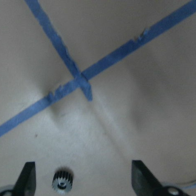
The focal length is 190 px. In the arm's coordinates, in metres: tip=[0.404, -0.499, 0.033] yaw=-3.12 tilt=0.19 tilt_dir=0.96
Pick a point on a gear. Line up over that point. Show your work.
Gear: at (62, 180)
Going straight down, the gripper lands at: (84, 147)
Gap right in the picture: about -0.023 m
Gap up in the picture: about -0.038 m
Picture right, in the arm's axes = (cos(yaw), sin(yaw)) = (cos(-3.12), sin(-3.12)) = (-1.000, -0.022)
Picture up, in the arm's axes = (-sin(yaw), cos(yaw)) = (0.022, -1.000)
Move = gap right * picture right + gap up * picture up = -0.023 * (-1.000, -0.022) + (-0.038) * (0.022, -1.000) = (0.022, 0.039) m
Target = tip + move = (0.404, -0.499) + (0.022, 0.039) = (0.426, -0.460) m
Length of the move = sqrt(0.022^2 + 0.039^2) = 0.045 m
Lined up to begin with (within 0.02 m)? 0.045 >= 0.02, so no
